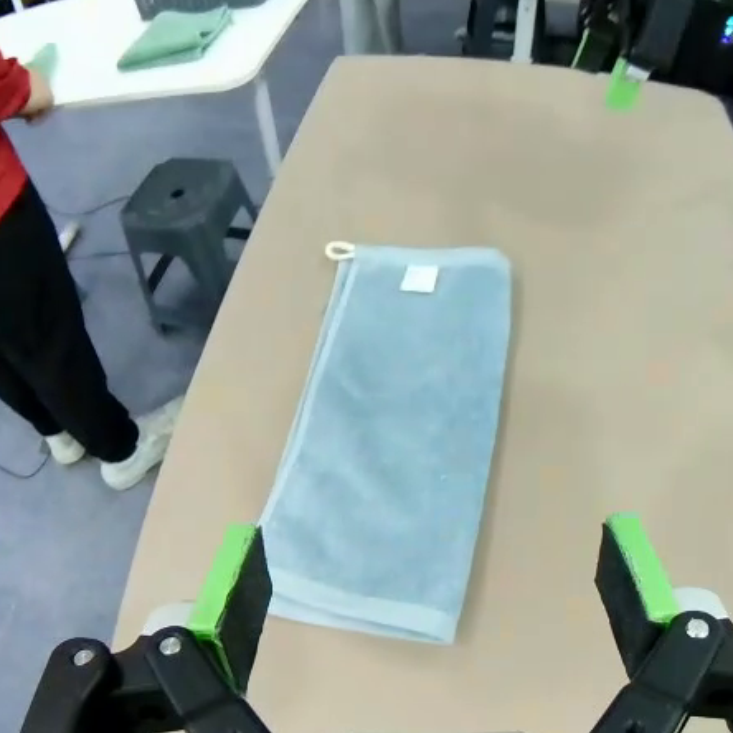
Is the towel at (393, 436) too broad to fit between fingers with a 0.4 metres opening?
No
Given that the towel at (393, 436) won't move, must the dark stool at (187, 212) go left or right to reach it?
Right
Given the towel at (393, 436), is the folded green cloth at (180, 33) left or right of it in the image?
Left
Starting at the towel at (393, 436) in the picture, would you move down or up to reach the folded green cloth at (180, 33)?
Up
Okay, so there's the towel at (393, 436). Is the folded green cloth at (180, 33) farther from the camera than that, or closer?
Farther
